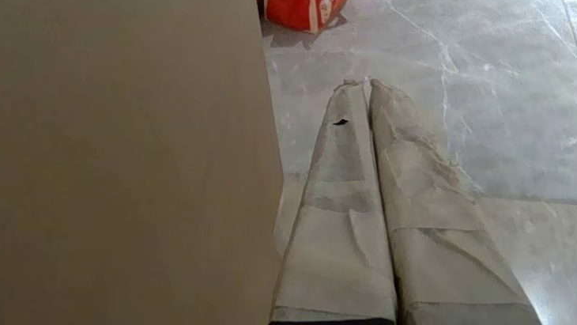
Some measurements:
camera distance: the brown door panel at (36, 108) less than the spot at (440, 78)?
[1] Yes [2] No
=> 1
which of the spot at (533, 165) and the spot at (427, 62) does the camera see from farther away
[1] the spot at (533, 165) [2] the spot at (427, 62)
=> 2
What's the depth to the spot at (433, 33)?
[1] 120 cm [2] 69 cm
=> 1
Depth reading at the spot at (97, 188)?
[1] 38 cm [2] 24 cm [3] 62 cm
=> 2
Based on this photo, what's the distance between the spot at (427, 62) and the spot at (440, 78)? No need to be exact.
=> 6 cm
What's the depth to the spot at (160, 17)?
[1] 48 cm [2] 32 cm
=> 2
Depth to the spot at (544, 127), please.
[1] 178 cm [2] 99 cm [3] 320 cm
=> 2
